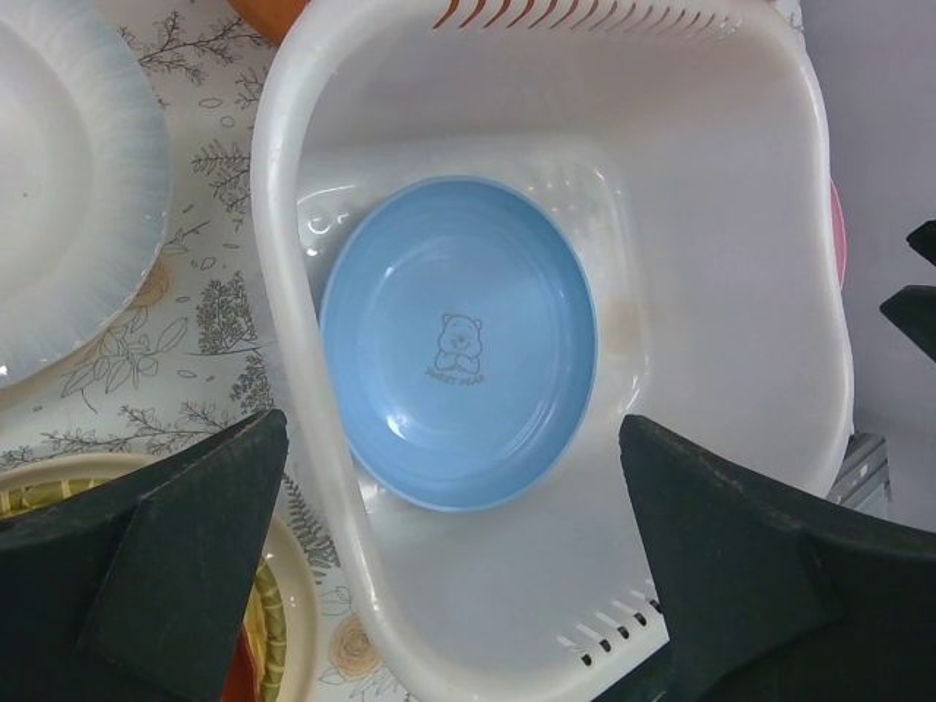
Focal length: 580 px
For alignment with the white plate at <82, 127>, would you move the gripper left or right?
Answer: Left
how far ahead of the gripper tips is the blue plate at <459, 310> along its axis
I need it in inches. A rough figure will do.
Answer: ~7 inches
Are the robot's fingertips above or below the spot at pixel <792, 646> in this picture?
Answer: Above
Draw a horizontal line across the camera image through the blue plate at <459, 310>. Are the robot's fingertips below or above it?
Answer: Below
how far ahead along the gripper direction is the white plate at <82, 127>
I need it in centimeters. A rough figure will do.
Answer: ~15 centimeters
